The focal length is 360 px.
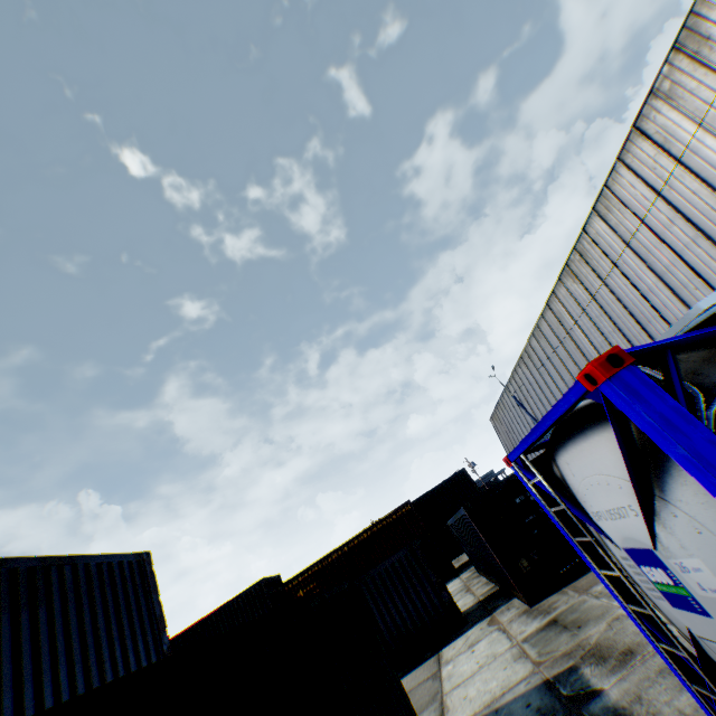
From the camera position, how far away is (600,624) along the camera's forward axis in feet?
21.9

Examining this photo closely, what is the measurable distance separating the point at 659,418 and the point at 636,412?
11 cm

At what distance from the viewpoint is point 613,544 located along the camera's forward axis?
3225 mm

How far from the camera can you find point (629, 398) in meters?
2.07

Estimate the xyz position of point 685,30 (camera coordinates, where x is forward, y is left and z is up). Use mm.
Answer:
(12375, -11312, 11312)

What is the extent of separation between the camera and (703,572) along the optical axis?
2.36 meters

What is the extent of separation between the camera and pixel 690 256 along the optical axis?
14938 mm

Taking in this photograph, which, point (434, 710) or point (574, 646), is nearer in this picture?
point (574, 646)

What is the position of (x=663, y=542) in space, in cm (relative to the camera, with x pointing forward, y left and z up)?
(256, -219, -132)

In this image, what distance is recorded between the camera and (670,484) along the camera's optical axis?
2355mm

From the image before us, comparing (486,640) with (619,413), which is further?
(486,640)

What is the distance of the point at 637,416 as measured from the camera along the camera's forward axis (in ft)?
6.84

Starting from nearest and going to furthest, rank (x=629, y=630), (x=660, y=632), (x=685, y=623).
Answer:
(x=685, y=623), (x=660, y=632), (x=629, y=630)

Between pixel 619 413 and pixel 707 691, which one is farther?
pixel 707 691

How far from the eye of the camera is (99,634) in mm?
6695

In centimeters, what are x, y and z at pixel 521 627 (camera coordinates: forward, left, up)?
(898, -411, -675)

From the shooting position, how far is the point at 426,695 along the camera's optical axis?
8.74 metres

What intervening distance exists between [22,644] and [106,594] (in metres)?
1.83

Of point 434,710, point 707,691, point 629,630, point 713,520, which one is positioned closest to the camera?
point 713,520

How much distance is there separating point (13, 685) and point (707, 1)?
2375cm

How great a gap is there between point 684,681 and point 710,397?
3292 millimetres

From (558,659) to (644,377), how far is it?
7.15 meters

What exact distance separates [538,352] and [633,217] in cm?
1545
